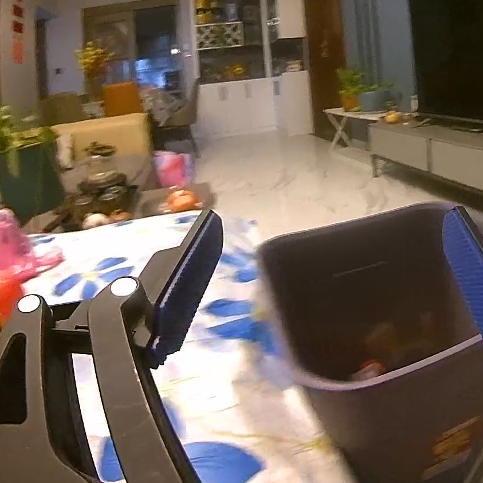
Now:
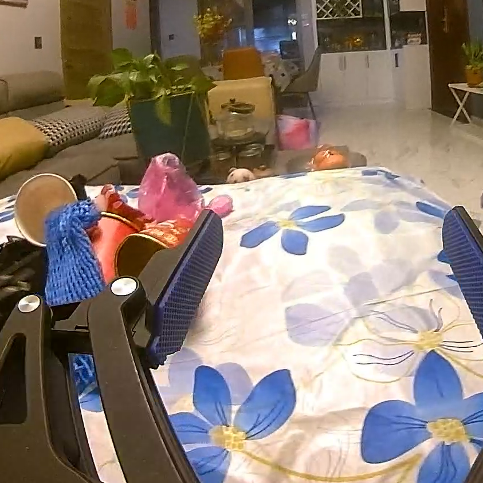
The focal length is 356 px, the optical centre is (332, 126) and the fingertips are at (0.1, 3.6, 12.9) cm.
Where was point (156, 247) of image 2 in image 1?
out of view
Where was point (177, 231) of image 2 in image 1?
out of view
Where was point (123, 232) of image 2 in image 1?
out of view
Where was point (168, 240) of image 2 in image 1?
out of view
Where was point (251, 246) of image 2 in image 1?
[59, 294]
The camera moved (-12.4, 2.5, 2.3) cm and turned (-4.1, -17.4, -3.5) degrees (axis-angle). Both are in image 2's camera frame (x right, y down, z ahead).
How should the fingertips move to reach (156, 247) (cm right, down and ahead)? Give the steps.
Same point in image 1: out of view, so can't triangulate
Estimated depth ≈ 22.0 cm
Right of the camera ≈ -12.5 cm
Down from the camera ≈ 8.6 cm
From the fingertips = (right, down, depth) - fingertips = (-12.5, 8.6, 22.0) - (0.1, 3.6, 12.9) = (-12.6, 5.0, 9.1) cm
Is that point where the fingertips would close? no
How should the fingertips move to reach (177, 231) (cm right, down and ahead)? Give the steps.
Same point in image 1: out of view, so can't triangulate
Estimated depth ≈ 25.6 cm
Right of the camera ≈ -12.4 cm
Down from the camera ≈ 8.4 cm
From the fingertips = (right, down, depth) - fingertips = (-12.4, 8.4, 25.6) - (0.1, 3.6, 12.9) = (-12.5, 4.8, 12.7) cm
Is that point where the fingertips would close? no
